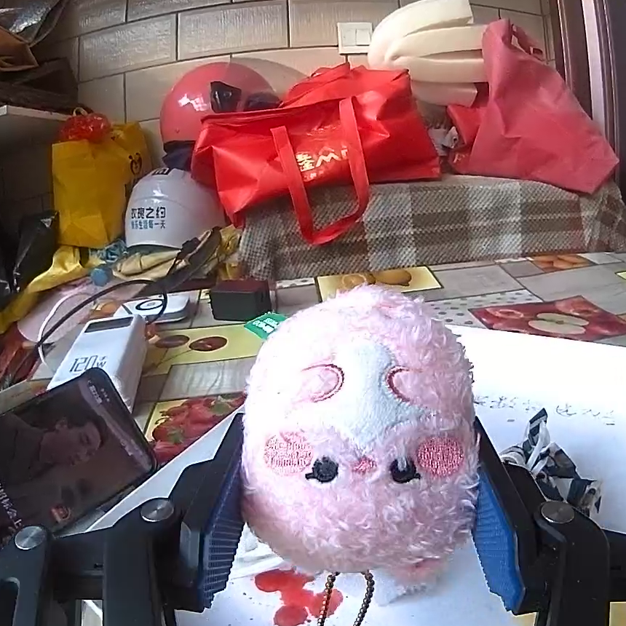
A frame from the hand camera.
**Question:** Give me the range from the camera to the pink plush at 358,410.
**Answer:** 9.0 centimetres

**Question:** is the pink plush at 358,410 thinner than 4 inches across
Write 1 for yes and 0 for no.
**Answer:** 1

